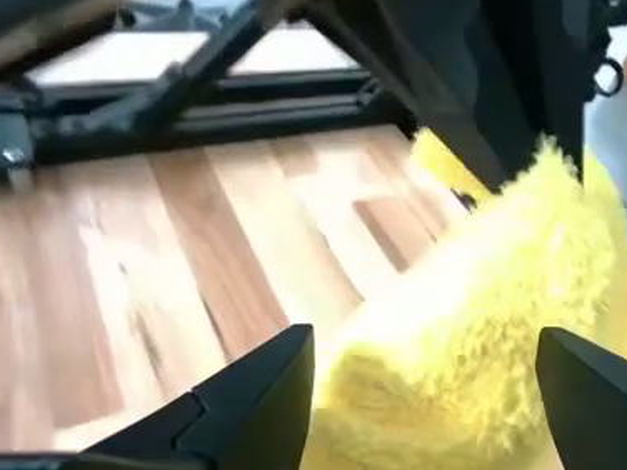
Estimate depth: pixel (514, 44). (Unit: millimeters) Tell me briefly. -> It's 110 millimetres away.
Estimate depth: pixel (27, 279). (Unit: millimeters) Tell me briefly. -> It's 341 millimetres away.
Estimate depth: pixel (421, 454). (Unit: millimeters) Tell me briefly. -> It's 102 millimetres away.
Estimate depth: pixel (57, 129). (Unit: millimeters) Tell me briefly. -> It's 408 millimetres away.
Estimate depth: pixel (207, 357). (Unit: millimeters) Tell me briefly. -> It's 316 millimetres away.
